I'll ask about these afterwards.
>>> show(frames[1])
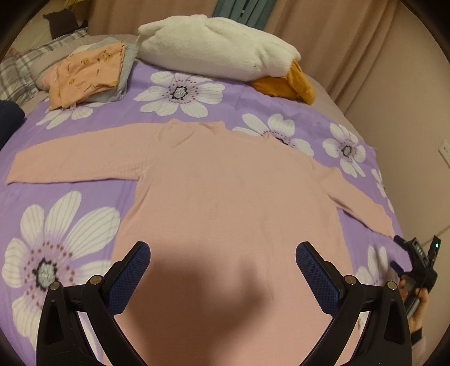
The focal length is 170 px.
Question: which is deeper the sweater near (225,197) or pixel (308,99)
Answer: Pixel (308,99).

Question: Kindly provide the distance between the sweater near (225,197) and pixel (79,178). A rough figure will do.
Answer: 9 inches.

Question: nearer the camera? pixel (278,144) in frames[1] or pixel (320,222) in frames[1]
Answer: Pixel (320,222) in frames[1].

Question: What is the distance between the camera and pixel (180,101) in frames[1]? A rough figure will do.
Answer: 15 inches.

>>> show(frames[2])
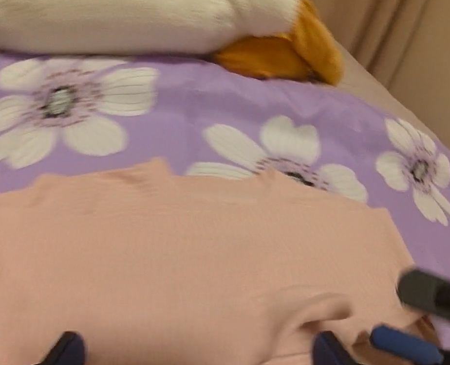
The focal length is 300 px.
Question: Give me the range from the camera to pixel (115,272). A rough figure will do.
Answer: 7 inches.

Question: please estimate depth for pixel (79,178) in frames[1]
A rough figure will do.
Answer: 8 inches.

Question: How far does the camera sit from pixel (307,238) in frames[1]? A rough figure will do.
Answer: 9 inches.

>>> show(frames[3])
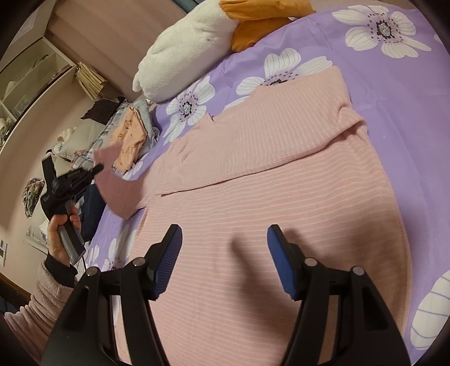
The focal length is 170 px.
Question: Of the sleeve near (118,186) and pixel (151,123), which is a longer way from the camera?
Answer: Pixel (151,123).

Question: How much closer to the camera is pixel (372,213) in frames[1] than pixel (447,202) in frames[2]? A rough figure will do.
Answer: 6 inches.

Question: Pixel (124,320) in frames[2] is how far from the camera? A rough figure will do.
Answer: 6 inches.

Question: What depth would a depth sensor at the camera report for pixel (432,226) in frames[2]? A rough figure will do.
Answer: 15 inches.

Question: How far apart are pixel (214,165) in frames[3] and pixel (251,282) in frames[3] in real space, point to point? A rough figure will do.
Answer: 6 inches.

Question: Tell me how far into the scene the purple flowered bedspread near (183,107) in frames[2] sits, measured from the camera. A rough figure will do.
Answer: 15 inches.

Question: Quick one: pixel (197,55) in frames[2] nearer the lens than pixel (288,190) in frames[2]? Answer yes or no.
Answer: No.

